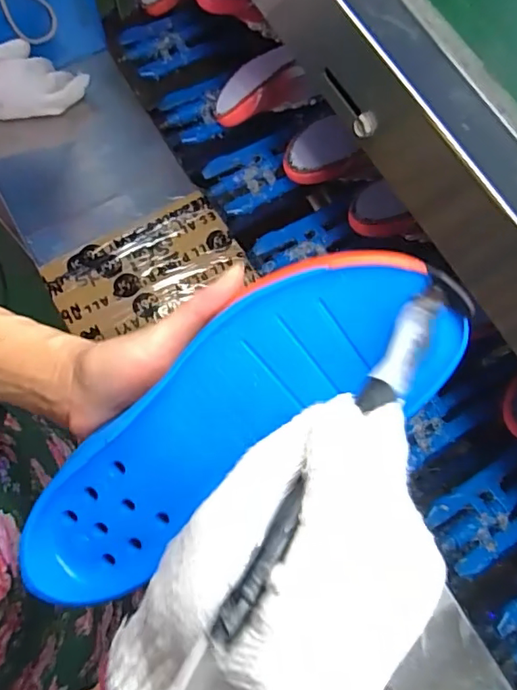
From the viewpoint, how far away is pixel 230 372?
0.886 ft

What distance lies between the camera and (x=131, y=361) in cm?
27.3

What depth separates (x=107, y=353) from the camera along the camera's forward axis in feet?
0.91

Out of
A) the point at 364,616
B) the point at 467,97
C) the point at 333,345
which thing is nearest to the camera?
the point at 364,616

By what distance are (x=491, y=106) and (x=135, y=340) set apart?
0.26 meters

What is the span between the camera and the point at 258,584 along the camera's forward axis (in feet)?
0.56

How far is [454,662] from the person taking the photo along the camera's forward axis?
57.0cm

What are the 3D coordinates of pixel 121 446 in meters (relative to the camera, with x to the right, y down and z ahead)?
(-0.073, 0.054, 0.278)

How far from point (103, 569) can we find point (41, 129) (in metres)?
0.68

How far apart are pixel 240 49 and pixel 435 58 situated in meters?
0.61

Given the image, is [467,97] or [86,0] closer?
[467,97]

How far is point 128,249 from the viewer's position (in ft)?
2.26

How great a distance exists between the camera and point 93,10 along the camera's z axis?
71.5 centimetres

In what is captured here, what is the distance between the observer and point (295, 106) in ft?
2.56

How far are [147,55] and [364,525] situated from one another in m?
0.83

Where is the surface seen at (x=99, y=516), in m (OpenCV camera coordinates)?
(-0.086, 0.093, 0.283)

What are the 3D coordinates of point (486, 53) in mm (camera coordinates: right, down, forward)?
(147, -188, 338)

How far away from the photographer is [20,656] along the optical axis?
366 mm

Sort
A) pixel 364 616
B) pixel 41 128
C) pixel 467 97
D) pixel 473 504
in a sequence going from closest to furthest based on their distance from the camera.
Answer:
pixel 364 616 < pixel 467 97 < pixel 473 504 < pixel 41 128

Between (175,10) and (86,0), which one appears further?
(175,10)

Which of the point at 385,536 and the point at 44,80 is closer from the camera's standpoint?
the point at 385,536

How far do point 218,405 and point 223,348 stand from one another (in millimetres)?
30

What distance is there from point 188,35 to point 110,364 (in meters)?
0.75
